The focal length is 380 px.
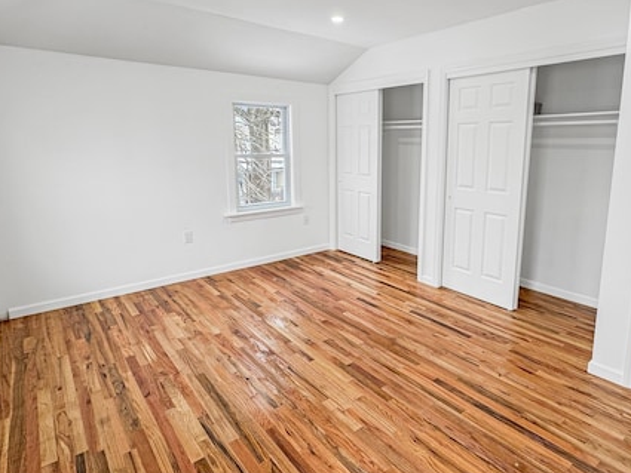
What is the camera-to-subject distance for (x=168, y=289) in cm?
420

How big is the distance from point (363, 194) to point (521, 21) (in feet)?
8.44

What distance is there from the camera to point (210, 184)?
14.4 feet

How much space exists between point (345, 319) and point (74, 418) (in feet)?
6.12

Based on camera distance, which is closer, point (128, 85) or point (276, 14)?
point (276, 14)

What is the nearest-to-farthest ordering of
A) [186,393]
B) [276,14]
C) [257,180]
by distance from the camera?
[186,393] < [276,14] < [257,180]

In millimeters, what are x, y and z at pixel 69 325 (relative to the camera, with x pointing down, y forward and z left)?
(701, 3498, 1972)

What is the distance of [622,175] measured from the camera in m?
2.08

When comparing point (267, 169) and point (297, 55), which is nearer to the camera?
point (297, 55)

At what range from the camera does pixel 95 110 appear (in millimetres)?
3684

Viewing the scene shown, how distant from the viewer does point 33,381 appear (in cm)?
273

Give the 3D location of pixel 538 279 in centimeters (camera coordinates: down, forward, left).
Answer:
(43, 367, -226)

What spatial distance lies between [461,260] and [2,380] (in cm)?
358

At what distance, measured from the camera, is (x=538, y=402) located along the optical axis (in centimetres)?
218

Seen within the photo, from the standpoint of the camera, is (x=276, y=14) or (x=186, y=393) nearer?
(x=186, y=393)

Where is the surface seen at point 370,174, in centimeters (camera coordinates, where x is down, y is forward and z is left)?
(-78, 460, -70)

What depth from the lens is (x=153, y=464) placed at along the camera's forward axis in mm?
1997

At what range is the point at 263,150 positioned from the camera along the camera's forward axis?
15.7 ft

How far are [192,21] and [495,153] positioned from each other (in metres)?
2.82

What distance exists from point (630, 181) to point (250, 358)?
2708mm

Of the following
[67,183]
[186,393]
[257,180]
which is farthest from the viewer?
[257,180]

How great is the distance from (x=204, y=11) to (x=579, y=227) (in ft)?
12.3

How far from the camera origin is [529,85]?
284cm
